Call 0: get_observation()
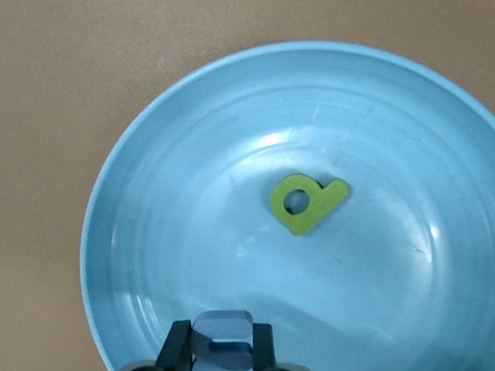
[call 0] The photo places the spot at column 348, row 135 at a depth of 17.7cm.
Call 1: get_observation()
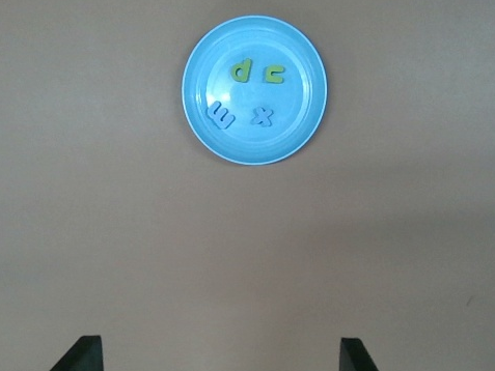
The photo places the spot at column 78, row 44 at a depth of 58.1cm.
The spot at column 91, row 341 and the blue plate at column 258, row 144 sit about 46.8cm from each other.
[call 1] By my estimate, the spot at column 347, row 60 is 57.5cm from the camera.
